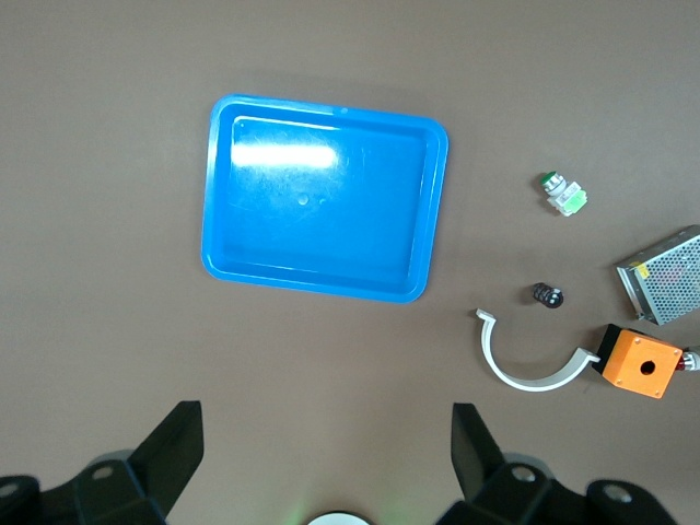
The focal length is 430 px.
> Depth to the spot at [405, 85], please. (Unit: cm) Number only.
59.6
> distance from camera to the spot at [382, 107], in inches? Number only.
23.7
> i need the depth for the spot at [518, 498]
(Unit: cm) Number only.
9.6
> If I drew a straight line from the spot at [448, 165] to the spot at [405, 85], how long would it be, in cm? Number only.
12.8
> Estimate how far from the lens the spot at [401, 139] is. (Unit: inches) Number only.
23.9
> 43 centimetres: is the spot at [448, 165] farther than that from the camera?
yes
